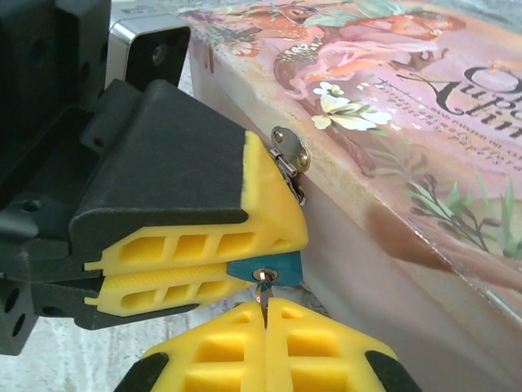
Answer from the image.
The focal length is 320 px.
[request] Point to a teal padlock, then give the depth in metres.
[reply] column 265, row 271, 0.101 m
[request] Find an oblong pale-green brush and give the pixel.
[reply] I can't see the oblong pale-green brush here.
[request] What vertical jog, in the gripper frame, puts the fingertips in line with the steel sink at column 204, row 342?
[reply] I don't see the steel sink anywhere in the frame.
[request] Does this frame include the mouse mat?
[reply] no
